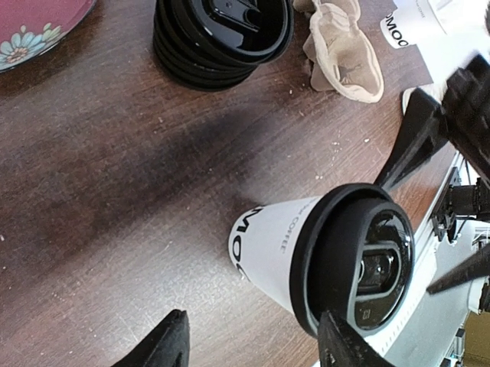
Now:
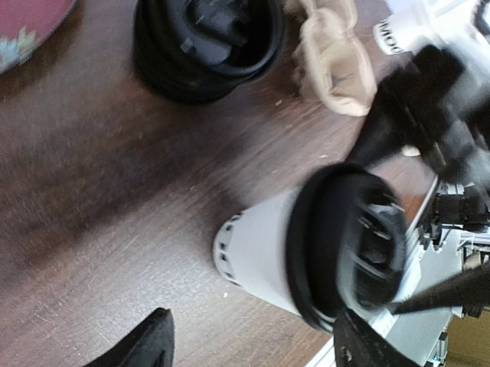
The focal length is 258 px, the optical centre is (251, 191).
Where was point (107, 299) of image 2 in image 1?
[125, 278]
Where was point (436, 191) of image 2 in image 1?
[449, 183]
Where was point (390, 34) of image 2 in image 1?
[396, 28]
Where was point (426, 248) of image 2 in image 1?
[440, 240]
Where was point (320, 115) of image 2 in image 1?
[330, 104]
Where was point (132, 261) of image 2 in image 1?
[151, 240]
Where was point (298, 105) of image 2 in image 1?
[309, 95]
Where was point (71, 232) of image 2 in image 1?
[93, 211]
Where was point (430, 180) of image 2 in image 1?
[443, 172]
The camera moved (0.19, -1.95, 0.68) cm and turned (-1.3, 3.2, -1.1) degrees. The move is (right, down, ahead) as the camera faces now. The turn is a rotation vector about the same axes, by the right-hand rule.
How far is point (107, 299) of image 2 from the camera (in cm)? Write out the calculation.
Match in image 1: (125, 278)
Lens distortion: too large to triangulate
Depth by eye ≈ 15.4 cm
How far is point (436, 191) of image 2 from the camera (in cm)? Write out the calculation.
Match in image 1: (449, 183)
Lens distortion: too large to triangulate
Depth by eye ≈ 45.9 cm
